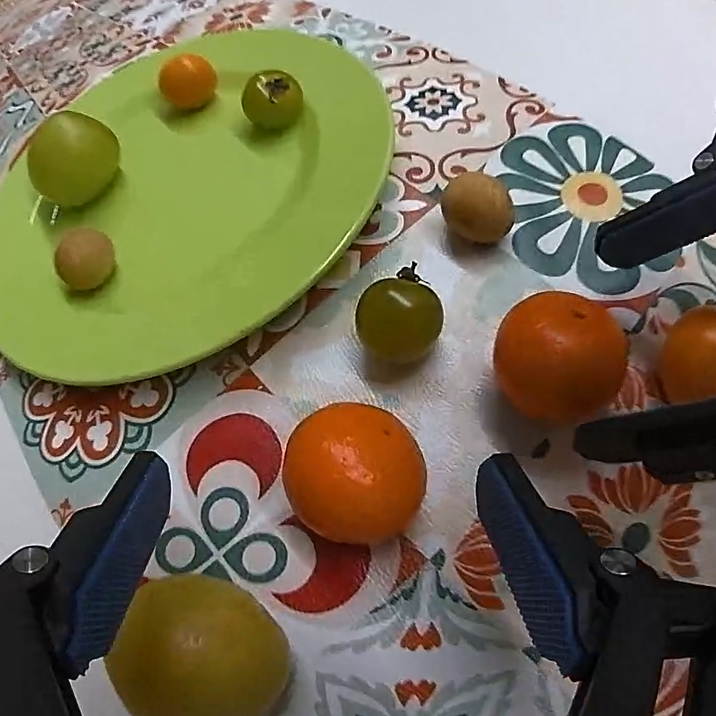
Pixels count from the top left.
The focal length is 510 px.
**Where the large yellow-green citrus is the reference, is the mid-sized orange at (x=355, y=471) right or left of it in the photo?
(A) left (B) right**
B

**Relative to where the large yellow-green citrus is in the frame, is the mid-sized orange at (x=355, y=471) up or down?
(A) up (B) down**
A

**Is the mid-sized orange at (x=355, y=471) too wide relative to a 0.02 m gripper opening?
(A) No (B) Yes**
B

